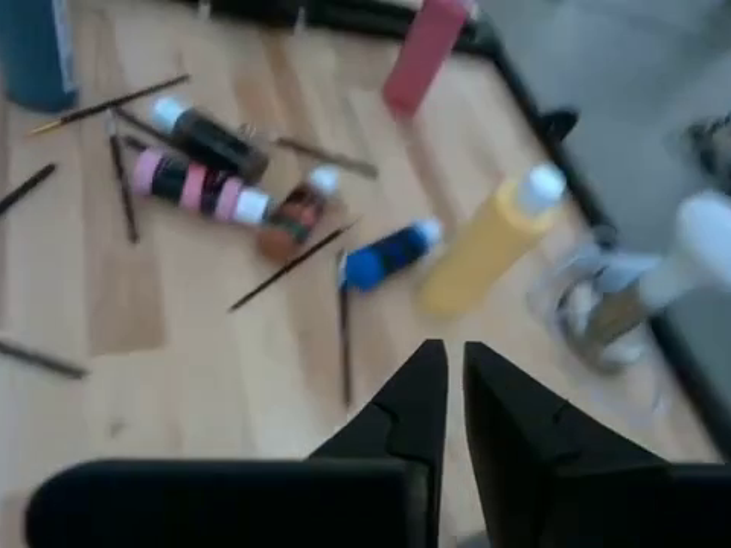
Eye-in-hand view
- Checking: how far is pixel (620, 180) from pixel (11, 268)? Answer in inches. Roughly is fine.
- They're about 105 in apart.
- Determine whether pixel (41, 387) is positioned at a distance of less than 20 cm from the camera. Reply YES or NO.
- NO.
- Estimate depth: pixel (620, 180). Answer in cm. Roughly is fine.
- Maybe 246 cm.
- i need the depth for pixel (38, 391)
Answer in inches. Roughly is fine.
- That's 12 in.
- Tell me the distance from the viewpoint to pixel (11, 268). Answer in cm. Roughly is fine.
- Roughly 34 cm.
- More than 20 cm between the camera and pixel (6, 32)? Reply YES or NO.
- YES.
